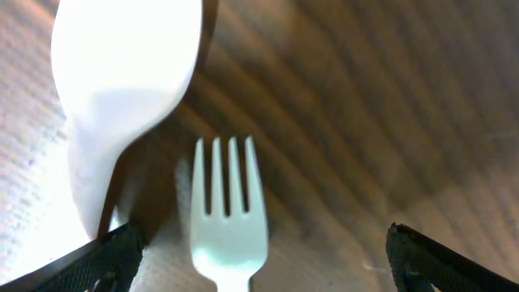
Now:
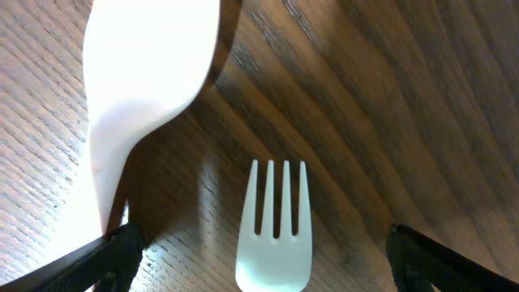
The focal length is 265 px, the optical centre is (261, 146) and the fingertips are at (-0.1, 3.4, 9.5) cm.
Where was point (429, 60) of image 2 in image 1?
[362, 25]
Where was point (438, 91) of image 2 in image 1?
[374, 54]
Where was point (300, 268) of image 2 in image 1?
[255, 245]
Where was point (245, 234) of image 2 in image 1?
[196, 216]
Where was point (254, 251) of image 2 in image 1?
[208, 233]
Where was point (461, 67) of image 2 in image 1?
[393, 31]
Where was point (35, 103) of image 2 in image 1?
out of view
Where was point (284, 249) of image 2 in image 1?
[236, 227]
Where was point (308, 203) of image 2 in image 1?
[257, 179]
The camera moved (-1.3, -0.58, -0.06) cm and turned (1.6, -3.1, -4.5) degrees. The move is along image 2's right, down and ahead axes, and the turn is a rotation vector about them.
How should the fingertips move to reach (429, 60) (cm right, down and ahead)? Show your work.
In image 1: (362, 25)
Lens distortion: small
With the camera's turn undone = (362, 25) rotated by (-1.6, 3.1, 4.5) degrees = (387, 40)
Shift in x = 387 - 429 = -42 px
Pixels from centre = 387 - 261 = 126 px
Depth = (focal length × move right - pixels from centre × move ahead) / shift = (265 × (-1.3) - 126 × (-0.06)) / (-42) = (-344.5 - (-7.56)) / (-42) = -336.94 / (-42) = 8.0 cm
Right of the camera = (x - centre x) × depth / focal length = (429 - 261) × 8.0 / 265 = 5.1 cm
Down from the camera = (y - centre y) × depth / focal length = (60 - 146) × 8.0 / 265 = -2.6 cm
From the fingertips = (right, down, depth) - fingertips = (5.1, -2.6, 8.0) - (-0.1, 3.4, 9.5) = (5.2, -6.0, -1.5) cm
Would closing now pinch that exact spot? no
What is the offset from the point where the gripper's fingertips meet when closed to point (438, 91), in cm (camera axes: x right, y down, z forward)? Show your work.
In image 1: (374, 54)
Lens distortion: small
With the camera's turn undone = (374, 54) rotated by (-1.6, 3.1, 4.5) degrees = (397, 70)
Shift in x = 397 - 438 = -41 px
Pixels from centre = 397 - 261 = 136 px
Depth = (focal length × move right - pixels from centre × move ahead) / shift = (265 × (-1.3) - 136 × (-0.06)) / (-41) = (-344.5 - (-8.16)) / (-41) = -336.34 / (-41) = 8.2 cm
Right of the camera = (x - centre x) × depth / focal length = (438 - 261) × 8.2 / 265 = 5.5 cm
Down from the camera = (y - centre y) × depth / focal length = (91 - 146) × 8.2 / 265 = -1.7 cm
From the fingertips = (right, down, depth) - fingertips = (5.5, -1.7, 8.2) - (-0.1, 3.4, 9.5) = (5.6, -5.1, -1.3) cm
Would closing now pinch that exact spot? no
